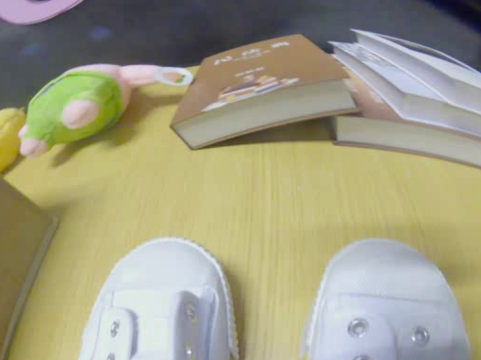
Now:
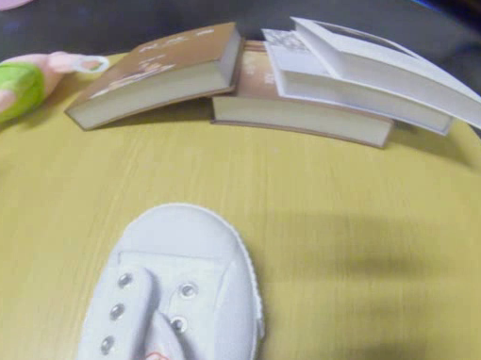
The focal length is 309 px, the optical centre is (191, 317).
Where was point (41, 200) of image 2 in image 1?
[165, 228]
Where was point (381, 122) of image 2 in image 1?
out of view
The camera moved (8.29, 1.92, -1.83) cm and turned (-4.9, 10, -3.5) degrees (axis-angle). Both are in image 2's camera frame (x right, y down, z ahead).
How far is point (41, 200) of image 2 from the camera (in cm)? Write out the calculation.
Same point in image 1: (165, 228)
Lens distortion: too large to triangulate
Estimated depth ≈ 24.4 cm
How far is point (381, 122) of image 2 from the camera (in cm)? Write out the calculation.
Same point in image 1: out of view, so can't triangulate
Estimated depth ≈ 17.6 cm
